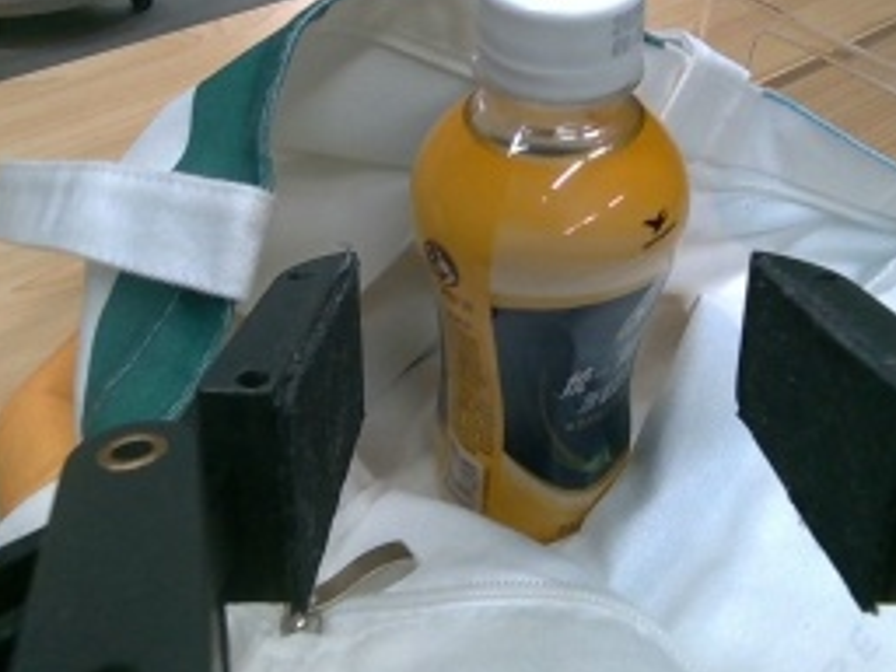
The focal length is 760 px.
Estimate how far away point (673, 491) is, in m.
0.197
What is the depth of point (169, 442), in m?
0.066
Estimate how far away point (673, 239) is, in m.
0.153
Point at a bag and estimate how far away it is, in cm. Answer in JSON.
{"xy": [687, 593], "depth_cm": 19.0}
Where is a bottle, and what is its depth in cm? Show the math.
Pixel: (547, 176)
Endpoints: (416, 207), (667, 269)
Apparent span = √((667 - 416)² + (269 - 207)²) = 259 px
Real span ≈ 5.3 cm
Depth = focal length · real span / apparent span = 760 · 5.3 / 259 = 15.6 cm
